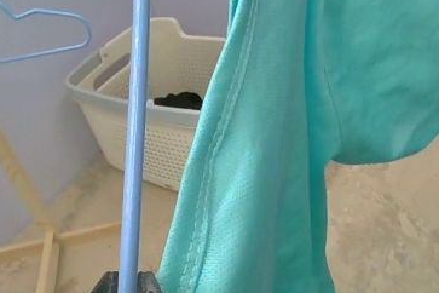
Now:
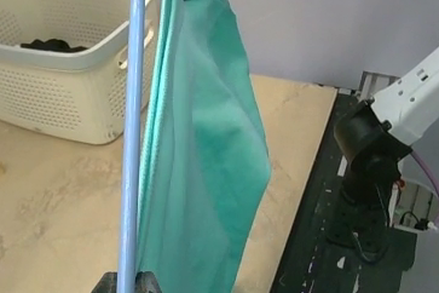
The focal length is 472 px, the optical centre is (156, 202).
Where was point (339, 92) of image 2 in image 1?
out of view
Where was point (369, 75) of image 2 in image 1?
out of view
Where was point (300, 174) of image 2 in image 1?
out of view
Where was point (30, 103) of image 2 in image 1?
[163, 160]
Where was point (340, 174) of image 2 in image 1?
out of view
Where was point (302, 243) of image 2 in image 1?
out of view
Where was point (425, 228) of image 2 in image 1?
out of view
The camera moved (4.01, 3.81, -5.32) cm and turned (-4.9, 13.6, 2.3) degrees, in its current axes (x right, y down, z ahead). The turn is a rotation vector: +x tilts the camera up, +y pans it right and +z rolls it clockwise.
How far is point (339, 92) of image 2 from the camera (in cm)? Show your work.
Match in image 1: out of view, so can't triangulate
Depth by eye: about 86.9 cm
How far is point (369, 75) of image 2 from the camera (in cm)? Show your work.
Match in image 1: out of view, so can't triangulate
Depth by eye: about 86.3 cm
